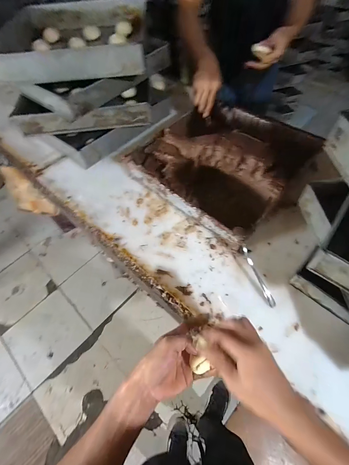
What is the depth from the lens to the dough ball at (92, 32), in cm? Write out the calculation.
Edges: (82, 33), (101, 33)
Real size across the line of sight ≈ 6.2 cm
Size in the image = 101 − 82 = 19 px
Focal length ≈ 230 px
Depth = focal length × real size ÷ size in the image = 230 × 6.2 ÷ 19 = 75.1 cm
